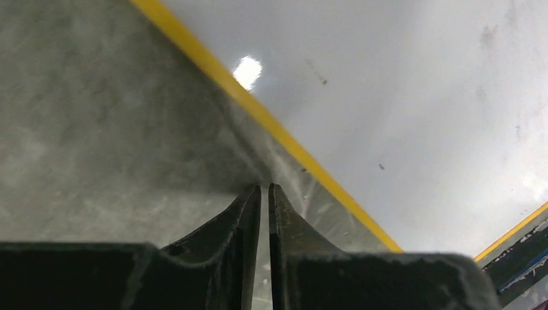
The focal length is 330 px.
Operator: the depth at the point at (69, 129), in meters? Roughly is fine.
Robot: 0.11 meters
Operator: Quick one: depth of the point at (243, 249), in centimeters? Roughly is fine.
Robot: 10 centimeters
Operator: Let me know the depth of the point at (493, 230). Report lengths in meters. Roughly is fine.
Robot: 0.25 meters
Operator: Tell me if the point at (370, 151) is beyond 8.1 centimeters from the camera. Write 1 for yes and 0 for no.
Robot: 1
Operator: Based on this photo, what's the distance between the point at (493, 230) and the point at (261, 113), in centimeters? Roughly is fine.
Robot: 23 centimeters
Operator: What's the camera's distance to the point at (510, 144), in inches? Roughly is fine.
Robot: 8 inches
